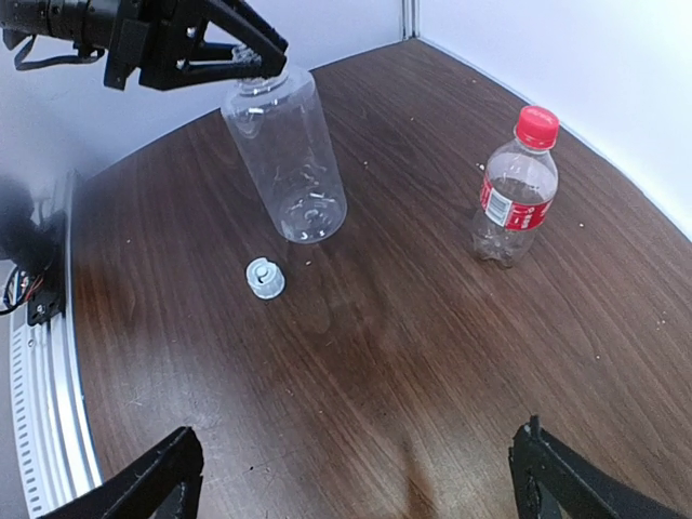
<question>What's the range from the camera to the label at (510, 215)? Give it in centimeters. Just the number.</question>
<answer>27.1</answer>
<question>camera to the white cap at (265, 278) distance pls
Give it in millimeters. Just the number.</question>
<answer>334</answer>
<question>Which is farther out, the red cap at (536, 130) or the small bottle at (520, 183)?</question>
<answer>small bottle</answer>
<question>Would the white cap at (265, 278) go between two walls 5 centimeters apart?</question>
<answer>Yep.</answer>
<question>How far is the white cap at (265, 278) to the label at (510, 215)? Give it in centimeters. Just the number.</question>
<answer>22.1</answer>
